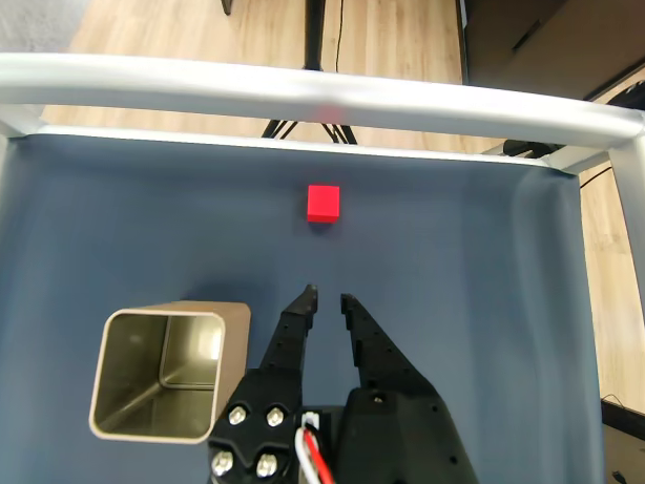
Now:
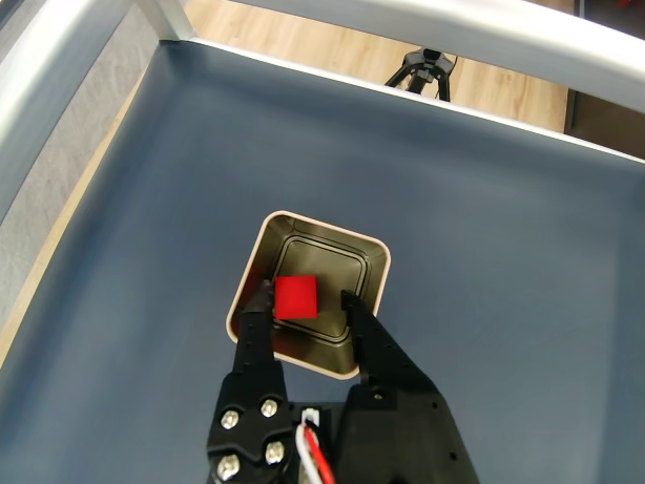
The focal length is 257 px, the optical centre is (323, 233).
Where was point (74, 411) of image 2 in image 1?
out of view
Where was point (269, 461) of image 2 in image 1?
on the gripper
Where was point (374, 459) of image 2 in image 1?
on the gripper
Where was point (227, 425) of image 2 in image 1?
on the gripper
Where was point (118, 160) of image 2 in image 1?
out of view
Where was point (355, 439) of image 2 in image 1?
on the gripper
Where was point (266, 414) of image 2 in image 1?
on the gripper
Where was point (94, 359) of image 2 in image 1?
out of view
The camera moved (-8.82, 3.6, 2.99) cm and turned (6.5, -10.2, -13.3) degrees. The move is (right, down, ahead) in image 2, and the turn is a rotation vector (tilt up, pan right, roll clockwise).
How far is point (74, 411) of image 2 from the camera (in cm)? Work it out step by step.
Match in image 1: out of view, so can't triangulate
Depth ~ 17.3 cm
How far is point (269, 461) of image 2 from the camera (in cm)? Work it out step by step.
Match in image 1: it moves with the camera, so can't triangulate
Depth ~ 6.8 cm
